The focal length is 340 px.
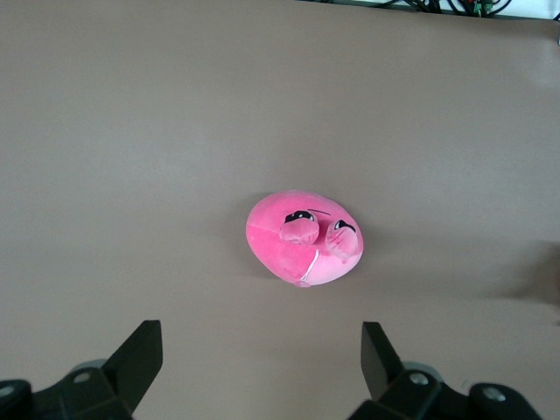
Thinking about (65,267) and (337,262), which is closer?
(337,262)

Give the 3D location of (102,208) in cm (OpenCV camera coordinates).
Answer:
(-33.5, -0.9, 62.8)

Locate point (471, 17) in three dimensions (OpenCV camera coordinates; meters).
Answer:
(0.343, -0.357, 0.612)

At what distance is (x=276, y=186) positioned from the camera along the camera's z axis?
628mm

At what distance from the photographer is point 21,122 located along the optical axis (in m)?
0.62

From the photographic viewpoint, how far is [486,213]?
0.63 meters

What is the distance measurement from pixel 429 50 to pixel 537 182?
0.32m

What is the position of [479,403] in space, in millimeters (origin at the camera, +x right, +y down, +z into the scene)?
(54, 52, 92)

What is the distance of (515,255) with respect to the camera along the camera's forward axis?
2.095 feet

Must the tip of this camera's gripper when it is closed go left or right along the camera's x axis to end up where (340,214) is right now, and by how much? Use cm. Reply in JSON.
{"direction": "right", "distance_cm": 9.8}

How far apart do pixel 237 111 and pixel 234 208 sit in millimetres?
178

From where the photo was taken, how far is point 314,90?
61.8cm

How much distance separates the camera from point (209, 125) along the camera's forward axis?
620 mm

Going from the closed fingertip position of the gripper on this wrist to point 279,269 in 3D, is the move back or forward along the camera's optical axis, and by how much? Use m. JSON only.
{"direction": "forward", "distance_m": 0.368}

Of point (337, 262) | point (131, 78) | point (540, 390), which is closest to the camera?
point (337, 262)

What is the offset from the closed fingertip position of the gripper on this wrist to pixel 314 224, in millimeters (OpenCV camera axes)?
(52, -48, 277)

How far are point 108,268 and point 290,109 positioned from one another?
1.474 ft

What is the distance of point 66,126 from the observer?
61.8 cm

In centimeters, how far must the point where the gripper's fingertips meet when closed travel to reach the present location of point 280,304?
49.0

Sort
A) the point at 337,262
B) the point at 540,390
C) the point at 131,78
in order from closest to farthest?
the point at 337,262 → the point at 131,78 → the point at 540,390

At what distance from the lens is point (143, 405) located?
65.5cm

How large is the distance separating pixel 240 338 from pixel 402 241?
1.173 ft

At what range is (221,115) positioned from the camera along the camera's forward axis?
61.9 cm

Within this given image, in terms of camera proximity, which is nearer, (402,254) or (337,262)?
(337,262)

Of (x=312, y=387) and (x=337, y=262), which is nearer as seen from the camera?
(x=337, y=262)

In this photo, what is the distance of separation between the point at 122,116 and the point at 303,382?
60.5cm

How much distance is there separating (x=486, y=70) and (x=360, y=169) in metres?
0.29
